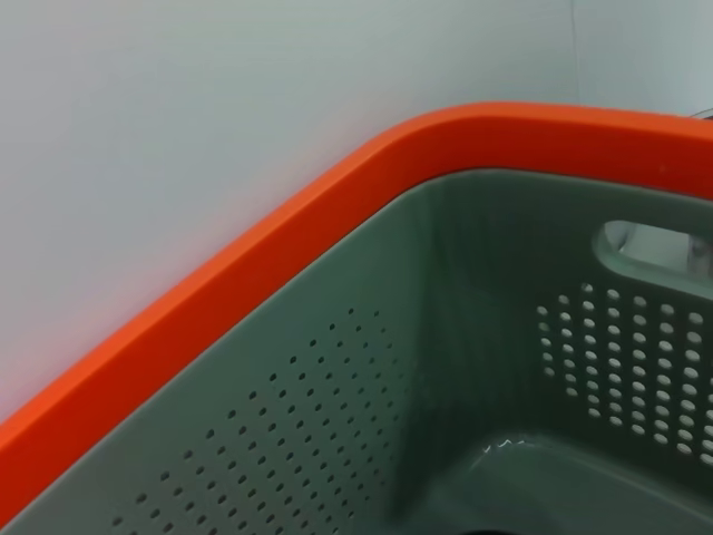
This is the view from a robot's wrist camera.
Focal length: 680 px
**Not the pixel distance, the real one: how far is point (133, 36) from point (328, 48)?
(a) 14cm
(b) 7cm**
b

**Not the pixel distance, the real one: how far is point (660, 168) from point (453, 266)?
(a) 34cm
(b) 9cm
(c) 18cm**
b

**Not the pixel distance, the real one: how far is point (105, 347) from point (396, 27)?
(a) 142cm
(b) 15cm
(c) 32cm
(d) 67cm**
b

